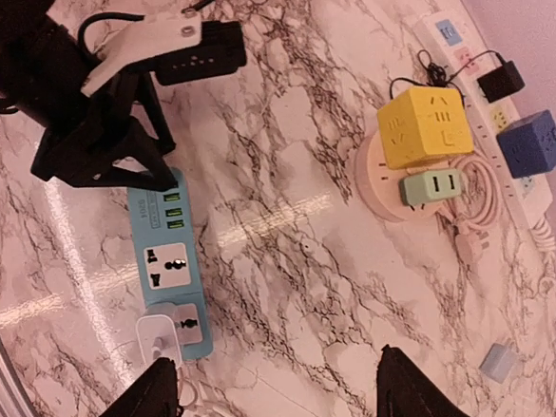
Question: Guess how far the spot at x=270, y=151 is from the lens. Answer in inches.
Answer: 11.9

Question: What's the camera's distance to the spot at x=220, y=398, in inches?
Answer: 10.8

Question: Find the depth of the spot at x=510, y=50. Answer in inches.
Answer: 14.5

Question: The spot at x=338, y=355 — depth, in inches?
Answer: 11.9

Question: quick q: the spot at x=22, y=368 under 20 inches from the cam? Write 1 for yes and 0 for no.
Answer: 1

Question: The spot at x=132, y=213 from the spot at x=24, y=234, distance, in inches?
Answer: 5.0

